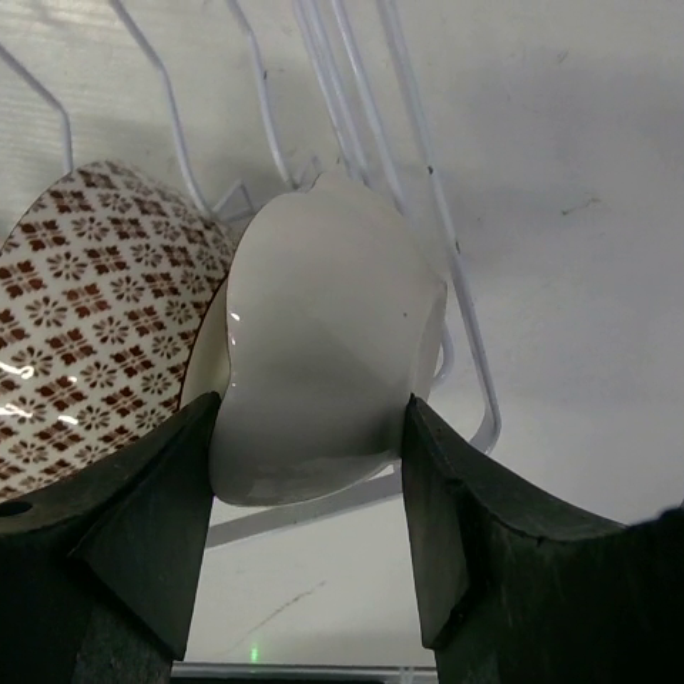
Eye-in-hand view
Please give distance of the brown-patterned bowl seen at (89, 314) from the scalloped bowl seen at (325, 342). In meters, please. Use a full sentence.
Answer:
The distance separating the brown-patterned bowl seen at (89, 314) and the scalloped bowl seen at (325, 342) is roughly 0.057 metres.
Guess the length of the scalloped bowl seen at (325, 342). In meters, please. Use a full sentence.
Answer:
Lengthwise, the scalloped bowl seen at (325, 342) comes in at around 0.084 metres.
